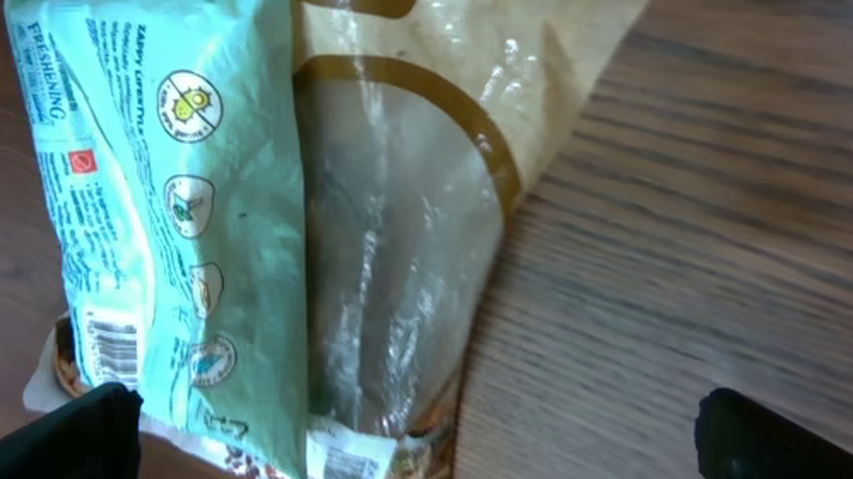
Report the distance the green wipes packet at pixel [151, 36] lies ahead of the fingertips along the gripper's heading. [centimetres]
Roughly 3.2cm

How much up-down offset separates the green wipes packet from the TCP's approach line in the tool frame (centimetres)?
Up by 5.8cm

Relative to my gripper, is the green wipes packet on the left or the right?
Left

